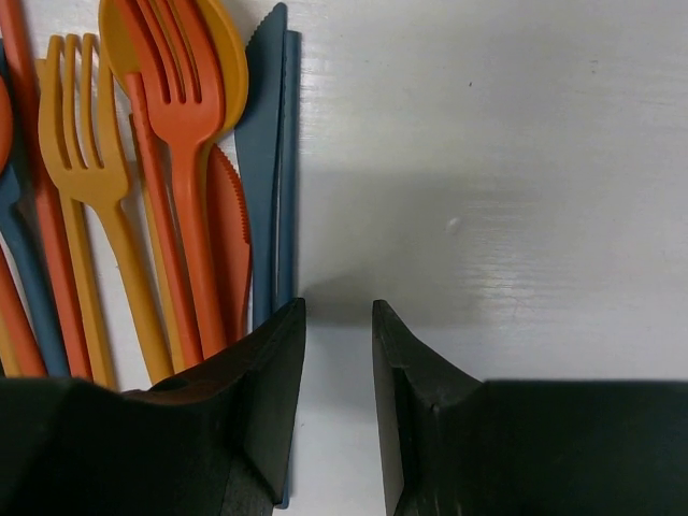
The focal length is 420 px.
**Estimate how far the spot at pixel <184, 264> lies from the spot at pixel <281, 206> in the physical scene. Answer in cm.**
Approximately 3.9 cm.

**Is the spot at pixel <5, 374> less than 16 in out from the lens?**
Yep.

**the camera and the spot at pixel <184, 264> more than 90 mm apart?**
Yep.

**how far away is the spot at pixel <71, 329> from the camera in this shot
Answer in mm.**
Estimated at 152 mm.

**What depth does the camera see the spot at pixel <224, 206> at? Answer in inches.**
5.4 in, roughly.

